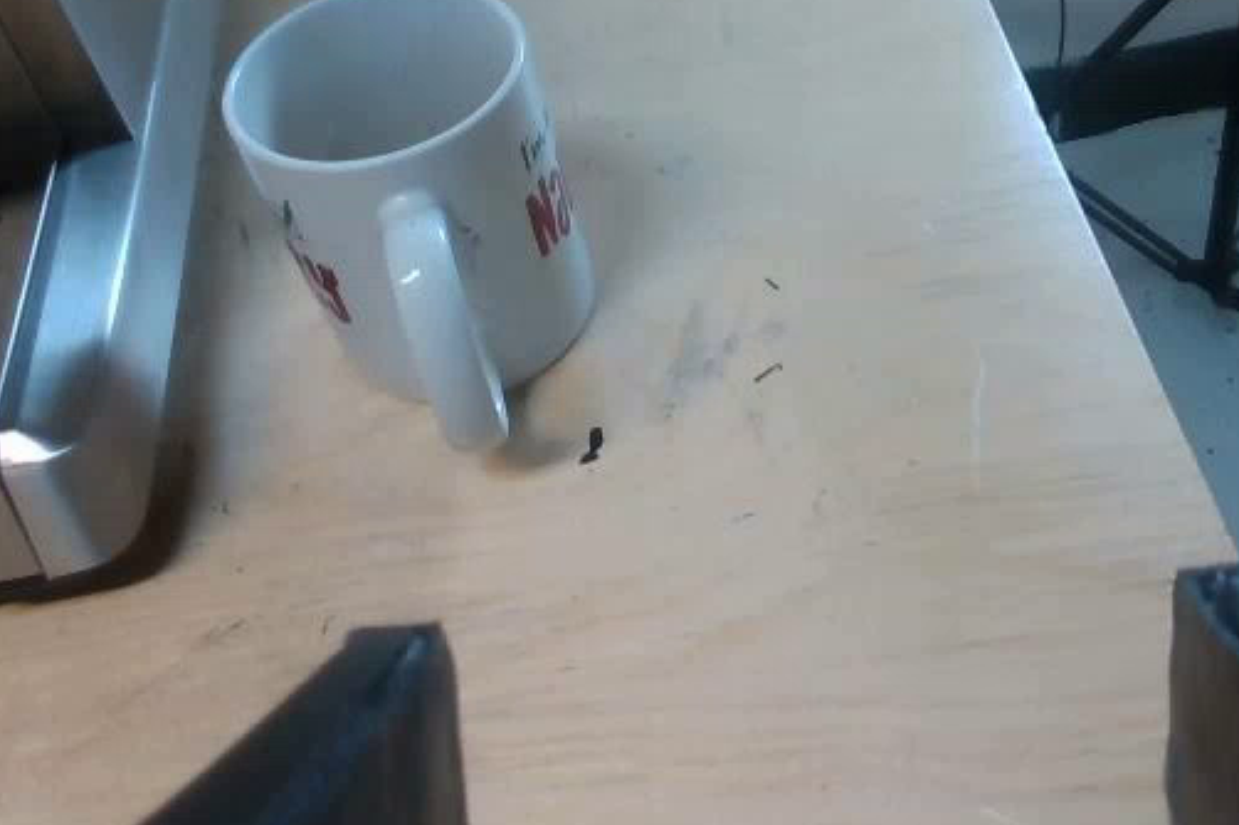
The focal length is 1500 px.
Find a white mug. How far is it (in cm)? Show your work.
Position in the image: (418, 191)
Edges: (303, 273), (557, 146)
Apparent size = sqrt((557 - 303)^2 + (273 - 146)^2) = 284 px
Actual size: about 7.8 cm
Depth = focal length * actual size / apparent size = 1500 * 7.8 / 284 = 41.2 cm
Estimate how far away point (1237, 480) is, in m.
1.288
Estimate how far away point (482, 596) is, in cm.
40.5
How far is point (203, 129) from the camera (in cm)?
51.5
